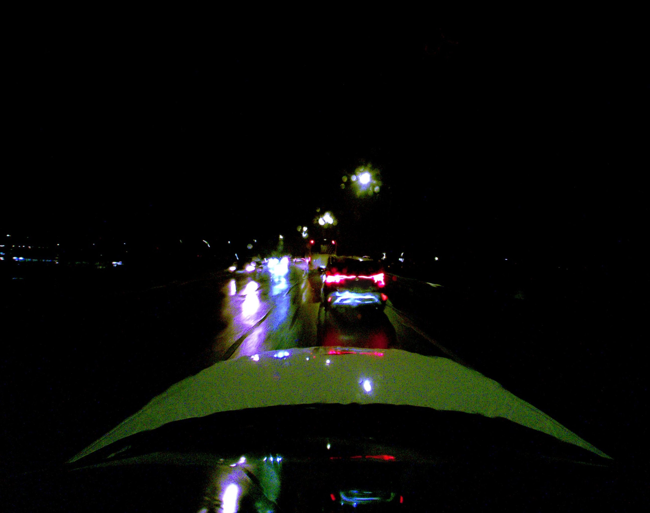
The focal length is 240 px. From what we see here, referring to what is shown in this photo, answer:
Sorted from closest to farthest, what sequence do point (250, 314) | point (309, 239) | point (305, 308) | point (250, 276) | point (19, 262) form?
1. point (250, 314)
2. point (305, 308)
3. point (19, 262)
4. point (250, 276)
5. point (309, 239)

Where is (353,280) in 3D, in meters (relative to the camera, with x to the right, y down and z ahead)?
(0.59, 0.61, 5.89)

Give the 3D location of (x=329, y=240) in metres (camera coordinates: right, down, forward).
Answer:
(0.00, -1.28, 21.12)

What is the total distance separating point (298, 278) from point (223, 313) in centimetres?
1030

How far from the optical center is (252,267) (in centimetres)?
1855

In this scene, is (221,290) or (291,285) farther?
(291,285)

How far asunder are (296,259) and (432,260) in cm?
3749

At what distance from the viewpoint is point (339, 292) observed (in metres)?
5.88

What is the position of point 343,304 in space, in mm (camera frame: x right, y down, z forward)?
(332, 1156, 5705)

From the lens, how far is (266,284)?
43.6 ft

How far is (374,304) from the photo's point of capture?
5.86 metres

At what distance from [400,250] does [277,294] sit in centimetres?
1732

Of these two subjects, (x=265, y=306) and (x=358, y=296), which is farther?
(x=265, y=306)

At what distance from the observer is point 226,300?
27.5 feet

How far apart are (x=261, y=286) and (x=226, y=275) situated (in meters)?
8.53

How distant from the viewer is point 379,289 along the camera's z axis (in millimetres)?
5901

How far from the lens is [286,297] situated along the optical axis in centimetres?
897

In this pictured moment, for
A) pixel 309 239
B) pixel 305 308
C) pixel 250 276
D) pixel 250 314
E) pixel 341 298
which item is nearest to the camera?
pixel 341 298

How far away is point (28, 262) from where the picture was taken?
9669 millimetres

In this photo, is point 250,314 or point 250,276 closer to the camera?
point 250,314

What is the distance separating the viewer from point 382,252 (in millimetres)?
5921

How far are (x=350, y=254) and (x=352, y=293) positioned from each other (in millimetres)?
974

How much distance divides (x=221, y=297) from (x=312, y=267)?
1220 centimetres
